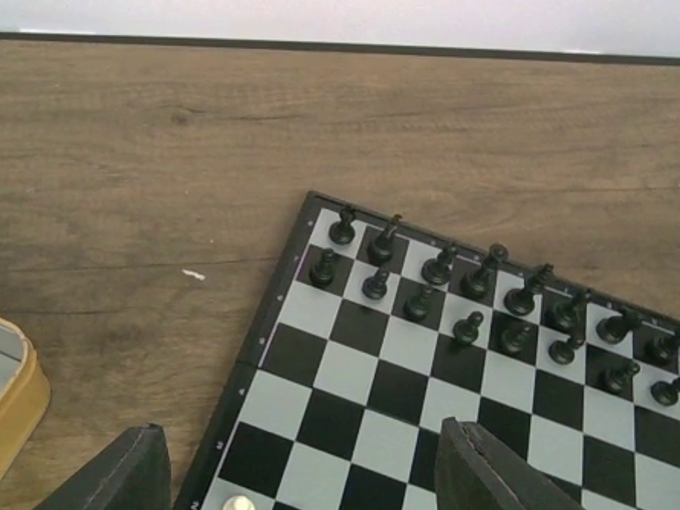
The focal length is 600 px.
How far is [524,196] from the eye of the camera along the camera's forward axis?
0.488 m

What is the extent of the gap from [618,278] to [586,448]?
155 millimetres

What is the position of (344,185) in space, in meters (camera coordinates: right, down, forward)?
(0.003, -0.053, 0.454)

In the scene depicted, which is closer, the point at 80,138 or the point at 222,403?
the point at 222,403

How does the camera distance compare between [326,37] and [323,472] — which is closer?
[323,472]

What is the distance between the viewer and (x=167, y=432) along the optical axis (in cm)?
32.2

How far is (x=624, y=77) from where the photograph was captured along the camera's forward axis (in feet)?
2.031

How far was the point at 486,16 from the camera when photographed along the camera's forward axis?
0.595m

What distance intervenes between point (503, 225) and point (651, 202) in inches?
5.81

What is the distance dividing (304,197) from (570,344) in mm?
196

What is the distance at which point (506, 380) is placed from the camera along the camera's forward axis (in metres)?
0.367

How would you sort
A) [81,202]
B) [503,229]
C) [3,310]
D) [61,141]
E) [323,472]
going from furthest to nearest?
[503,229] → [61,141] → [81,202] → [3,310] → [323,472]

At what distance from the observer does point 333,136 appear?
482 millimetres

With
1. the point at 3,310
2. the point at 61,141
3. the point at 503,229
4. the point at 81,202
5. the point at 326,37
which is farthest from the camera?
the point at 326,37

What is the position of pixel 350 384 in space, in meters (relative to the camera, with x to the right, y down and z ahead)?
(0.006, 0.073, 0.344)

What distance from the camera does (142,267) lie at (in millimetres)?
377

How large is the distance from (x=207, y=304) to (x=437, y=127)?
0.260 metres

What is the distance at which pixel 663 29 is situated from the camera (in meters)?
0.662

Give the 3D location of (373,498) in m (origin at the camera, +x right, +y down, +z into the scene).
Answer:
(0.017, 0.125, 0.310)

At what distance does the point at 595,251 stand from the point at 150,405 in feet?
1.123

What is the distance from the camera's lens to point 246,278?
0.389 m

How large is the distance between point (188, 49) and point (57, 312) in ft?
0.882

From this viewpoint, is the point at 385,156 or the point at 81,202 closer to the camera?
the point at 81,202
